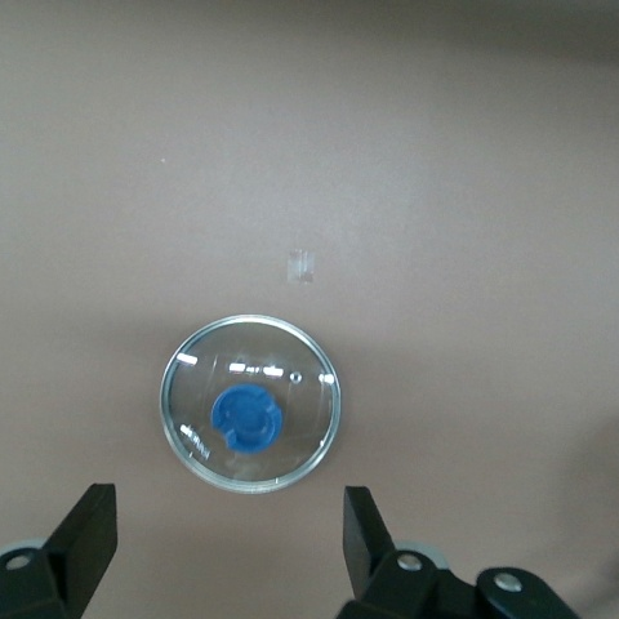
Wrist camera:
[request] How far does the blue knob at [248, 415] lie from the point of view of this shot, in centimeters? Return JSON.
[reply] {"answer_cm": 43.3}
